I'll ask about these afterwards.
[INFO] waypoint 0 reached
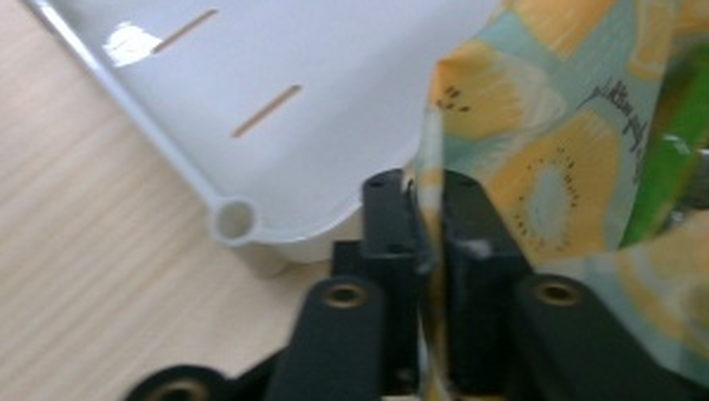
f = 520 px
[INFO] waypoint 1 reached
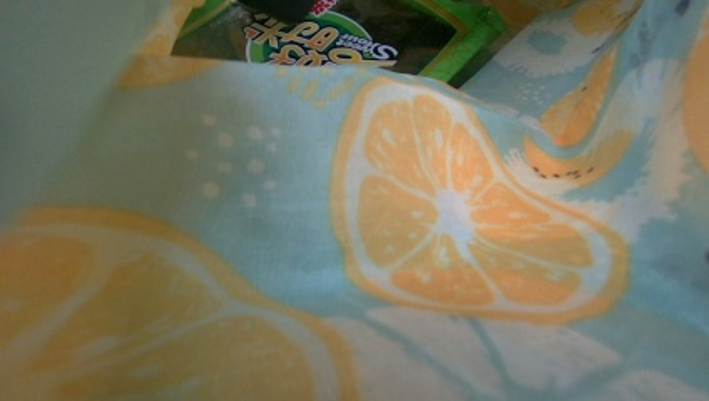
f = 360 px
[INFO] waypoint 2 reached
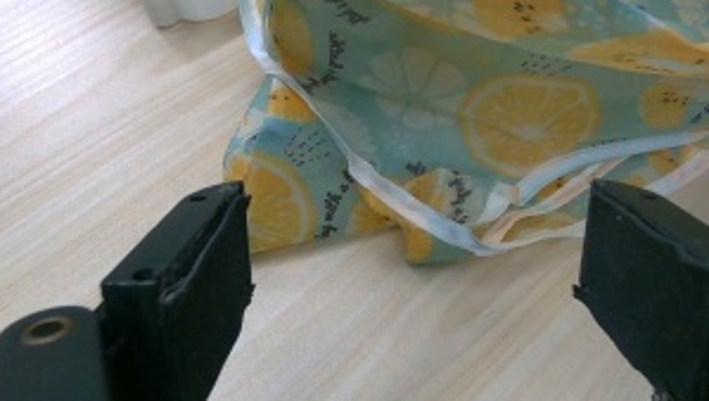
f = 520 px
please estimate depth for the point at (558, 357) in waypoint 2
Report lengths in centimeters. 17.3
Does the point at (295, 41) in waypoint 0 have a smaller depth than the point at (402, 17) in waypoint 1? no
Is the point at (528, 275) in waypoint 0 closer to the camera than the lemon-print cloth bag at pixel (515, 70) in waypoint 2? yes
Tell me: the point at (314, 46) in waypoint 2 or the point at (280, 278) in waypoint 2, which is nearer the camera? point at (314, 46) in waypoint 2
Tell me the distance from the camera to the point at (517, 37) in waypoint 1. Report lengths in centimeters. 15.7
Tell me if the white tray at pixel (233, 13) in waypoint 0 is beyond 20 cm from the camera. yes
